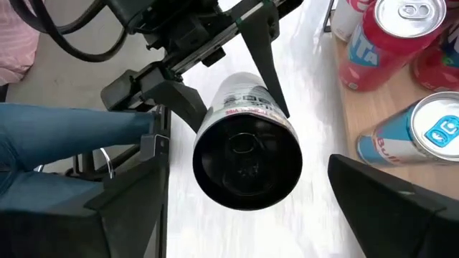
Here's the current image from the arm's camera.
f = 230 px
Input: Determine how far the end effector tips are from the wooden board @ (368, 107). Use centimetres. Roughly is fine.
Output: 26 cm away.
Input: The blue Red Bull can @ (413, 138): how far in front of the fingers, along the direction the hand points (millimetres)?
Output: Close to 63 mm.
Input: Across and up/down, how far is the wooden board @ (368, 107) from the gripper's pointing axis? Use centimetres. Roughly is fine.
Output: The gripper should go 17 cm right and 2 cm down.
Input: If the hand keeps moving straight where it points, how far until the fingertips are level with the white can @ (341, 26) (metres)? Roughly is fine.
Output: 0.23 m from the fingertips.
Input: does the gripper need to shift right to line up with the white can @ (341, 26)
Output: yes
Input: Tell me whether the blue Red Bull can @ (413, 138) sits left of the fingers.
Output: no
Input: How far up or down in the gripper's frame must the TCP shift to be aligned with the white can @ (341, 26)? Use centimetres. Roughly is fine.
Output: The TCP, moving up or down in the gripper frame to center on the white can @ (341, 26), needs to go 8 cm up.
